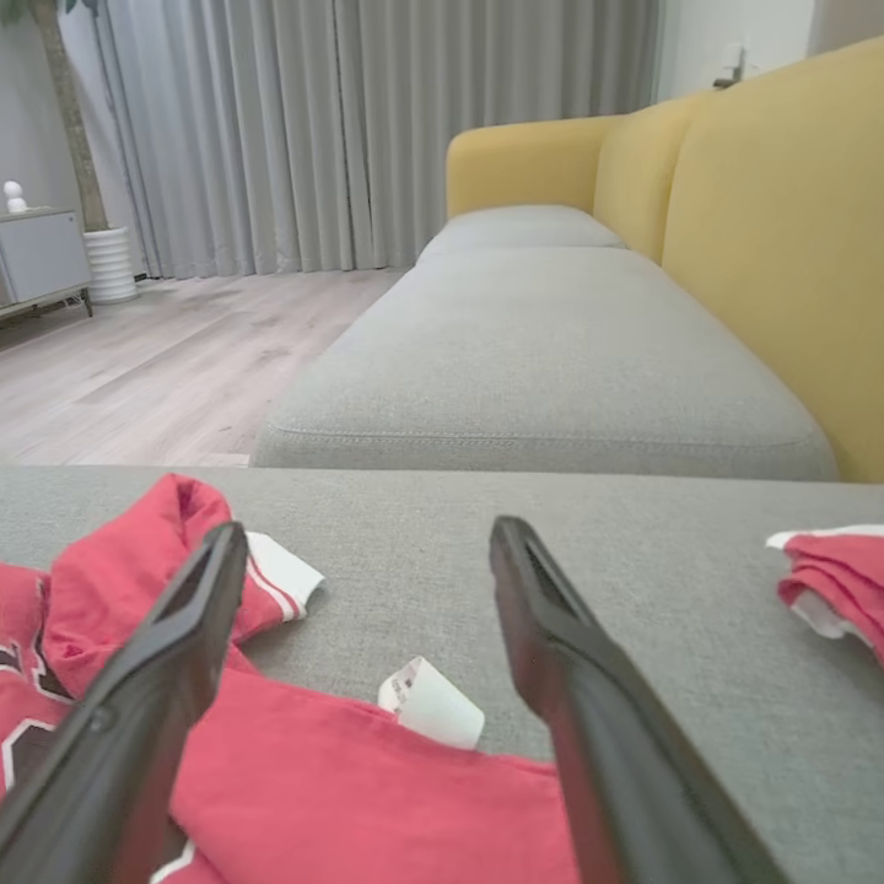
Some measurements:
The small white label seen at column 416, row 695: how wide? Answer in metres.
-> 0.02 m
Calculate the distance from the small white label seen at column 416, row 695 to the white ribbed cylinder seen at column 106, row 241.
[1] 3.43 m
[2] 6.90 m
[3] 13.88 m
-> 1
From end to end, how long is the small white label seen at column 416, row 695?
[1] 0.07 m
[2] 0.04 m
[3] 0.12 m
-> 2
In this picture, how far from the camera is the small white label seen at column 416, row 695?
[1] 0.20 m
[2] 0.12 m
[3] 0.51 m
[4] 0.32 m
-> 1
